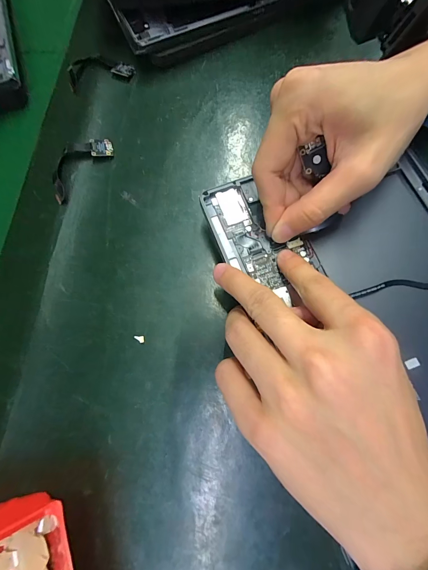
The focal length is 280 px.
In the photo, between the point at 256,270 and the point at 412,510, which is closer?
the point at 412,510

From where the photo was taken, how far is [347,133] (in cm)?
15.8

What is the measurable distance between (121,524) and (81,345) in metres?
0.12

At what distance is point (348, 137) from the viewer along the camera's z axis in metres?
0.16

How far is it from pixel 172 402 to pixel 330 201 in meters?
0.17

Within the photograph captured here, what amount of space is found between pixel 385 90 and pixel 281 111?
0.184 feet

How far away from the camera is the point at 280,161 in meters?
0.17

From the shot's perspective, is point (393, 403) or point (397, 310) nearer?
point (393, 403)

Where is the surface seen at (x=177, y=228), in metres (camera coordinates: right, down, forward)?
(-0.031, -0.048, 0.233)

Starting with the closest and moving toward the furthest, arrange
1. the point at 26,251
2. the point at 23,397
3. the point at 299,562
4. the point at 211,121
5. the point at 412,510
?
the point at 412,510 → the point at 299,562 → the point at 23,397 → the point at 26,251 → the point at 211,121

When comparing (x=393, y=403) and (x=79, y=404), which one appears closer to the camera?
(x=393, y=403)

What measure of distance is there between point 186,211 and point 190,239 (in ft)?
0.09

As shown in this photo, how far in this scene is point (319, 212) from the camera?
0.17 meters

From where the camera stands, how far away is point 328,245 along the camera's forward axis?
0.718 feet

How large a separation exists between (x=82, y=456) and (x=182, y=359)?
92mm

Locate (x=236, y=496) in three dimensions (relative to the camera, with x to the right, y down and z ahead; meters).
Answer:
(0.015, 0.138, 0.180)

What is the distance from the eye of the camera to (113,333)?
0.694ft

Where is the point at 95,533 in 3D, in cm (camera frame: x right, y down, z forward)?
(-7.5, 15.8, 17.5)

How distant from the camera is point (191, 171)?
24.8cm

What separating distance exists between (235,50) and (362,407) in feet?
1.11

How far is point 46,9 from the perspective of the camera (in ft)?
1.04

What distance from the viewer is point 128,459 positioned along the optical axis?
0.19m

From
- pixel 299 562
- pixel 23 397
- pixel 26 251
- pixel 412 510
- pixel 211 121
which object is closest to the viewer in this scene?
pixel 412 510
